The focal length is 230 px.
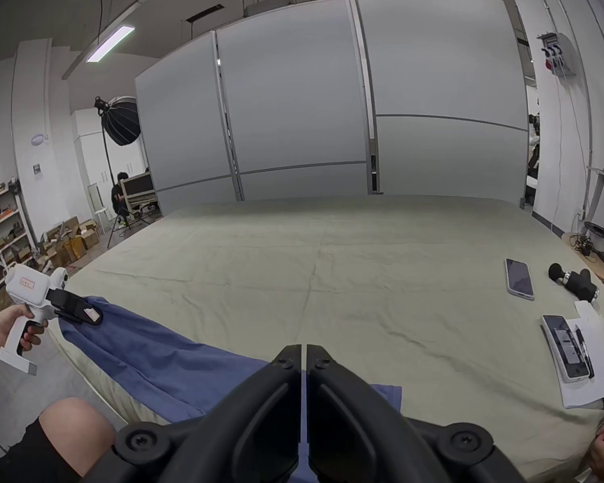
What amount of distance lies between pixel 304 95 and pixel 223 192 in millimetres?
977

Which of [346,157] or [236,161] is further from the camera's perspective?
[236,161]

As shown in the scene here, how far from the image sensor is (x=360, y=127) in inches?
53.23

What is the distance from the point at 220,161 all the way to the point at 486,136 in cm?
195.6

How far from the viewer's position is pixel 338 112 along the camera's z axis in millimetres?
1346

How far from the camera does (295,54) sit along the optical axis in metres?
1.22

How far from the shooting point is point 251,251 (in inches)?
27.47

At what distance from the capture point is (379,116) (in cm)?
127.9

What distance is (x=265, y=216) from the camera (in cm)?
98.3

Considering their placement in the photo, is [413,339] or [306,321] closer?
[413,339]

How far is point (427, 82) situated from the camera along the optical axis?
1094 millimetres

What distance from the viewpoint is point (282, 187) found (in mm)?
1663

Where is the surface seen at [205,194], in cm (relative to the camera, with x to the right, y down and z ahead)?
(-81.9, -40.6, 183.6)

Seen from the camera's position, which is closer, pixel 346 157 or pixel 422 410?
pixel 422 410

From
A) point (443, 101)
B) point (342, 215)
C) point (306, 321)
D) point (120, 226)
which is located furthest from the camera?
point (120, 226)

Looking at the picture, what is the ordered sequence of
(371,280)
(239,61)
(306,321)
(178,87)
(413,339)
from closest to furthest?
(413,339) → (306,321) → (371,280) → (239,61) → (178,87)

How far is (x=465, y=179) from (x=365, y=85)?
0.91 meters

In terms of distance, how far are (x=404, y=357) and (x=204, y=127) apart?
6.285 ft

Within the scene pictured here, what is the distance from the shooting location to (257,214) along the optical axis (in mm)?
1022

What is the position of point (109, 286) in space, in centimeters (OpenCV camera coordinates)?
(-66.5, 14.5, 60.4)

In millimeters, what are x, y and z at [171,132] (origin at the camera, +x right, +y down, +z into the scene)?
(-1124, -954, 1653)

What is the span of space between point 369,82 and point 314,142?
1.813 ft

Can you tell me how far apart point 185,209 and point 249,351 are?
1.25 m
